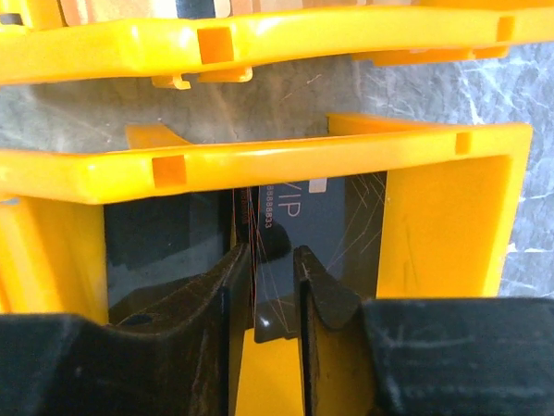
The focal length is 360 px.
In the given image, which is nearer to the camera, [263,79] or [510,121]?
[263,79]

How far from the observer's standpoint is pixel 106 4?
117mm

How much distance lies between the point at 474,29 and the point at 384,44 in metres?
0.032

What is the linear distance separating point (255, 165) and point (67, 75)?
0.045 metres

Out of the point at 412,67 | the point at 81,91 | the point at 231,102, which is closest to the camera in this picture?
the point at 81,91

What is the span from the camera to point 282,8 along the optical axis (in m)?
0.135

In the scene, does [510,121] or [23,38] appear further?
[510,121]

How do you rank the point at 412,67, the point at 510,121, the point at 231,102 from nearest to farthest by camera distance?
the point at 231,102
the point at 412,67
the point at 510,121

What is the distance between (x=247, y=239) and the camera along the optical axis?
6.26 inches

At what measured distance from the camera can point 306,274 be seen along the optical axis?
10.7cm

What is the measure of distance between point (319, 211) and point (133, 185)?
0.101 m

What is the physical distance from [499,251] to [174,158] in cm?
12.5

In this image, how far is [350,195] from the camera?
171 mm

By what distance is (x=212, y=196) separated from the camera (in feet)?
0.543

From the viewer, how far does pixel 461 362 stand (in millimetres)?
32

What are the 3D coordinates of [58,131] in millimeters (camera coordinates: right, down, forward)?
(-81, -29, 136)

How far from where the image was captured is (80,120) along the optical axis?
13.8 cm

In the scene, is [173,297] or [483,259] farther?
[483,259]

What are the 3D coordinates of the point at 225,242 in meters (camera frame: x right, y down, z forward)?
(-0.025, 0.016, 0.175)

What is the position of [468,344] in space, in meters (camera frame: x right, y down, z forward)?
(0.018, 0.013, 0.033)

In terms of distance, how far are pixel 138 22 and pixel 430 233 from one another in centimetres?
14.0

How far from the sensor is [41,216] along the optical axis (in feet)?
0.346

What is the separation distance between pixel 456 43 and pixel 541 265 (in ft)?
0.929
